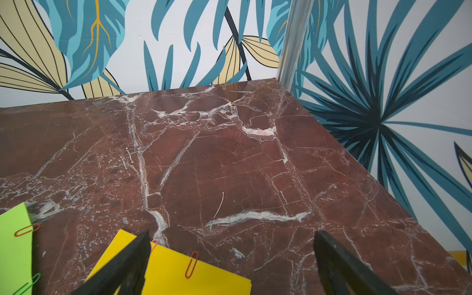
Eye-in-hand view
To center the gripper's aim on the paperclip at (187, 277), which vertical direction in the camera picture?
Down
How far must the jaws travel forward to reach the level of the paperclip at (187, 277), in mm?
28 mm
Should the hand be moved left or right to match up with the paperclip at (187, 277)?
Left
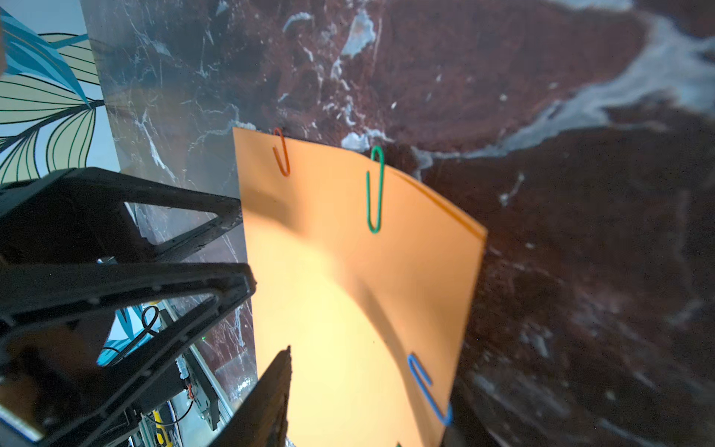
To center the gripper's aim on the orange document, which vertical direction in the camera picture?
Up
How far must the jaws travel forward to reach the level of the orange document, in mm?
18 mm
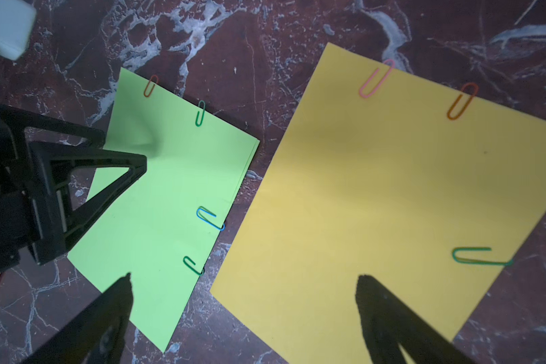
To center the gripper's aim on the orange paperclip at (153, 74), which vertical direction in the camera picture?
Up
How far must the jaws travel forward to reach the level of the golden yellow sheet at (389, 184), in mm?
69 mm
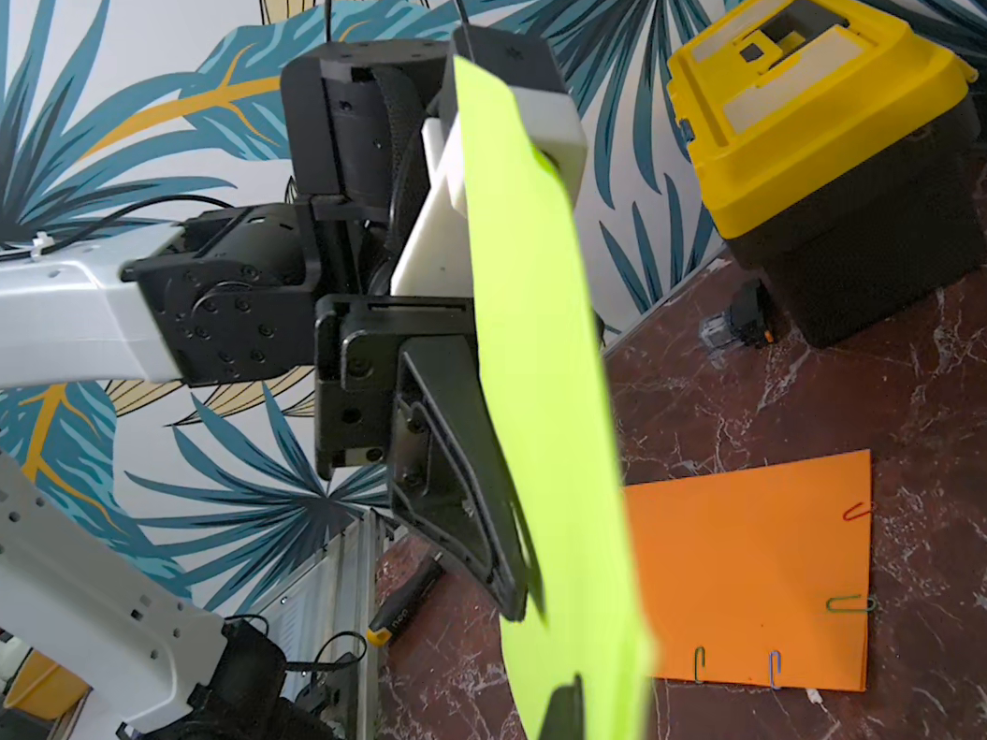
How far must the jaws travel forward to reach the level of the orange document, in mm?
270 mm
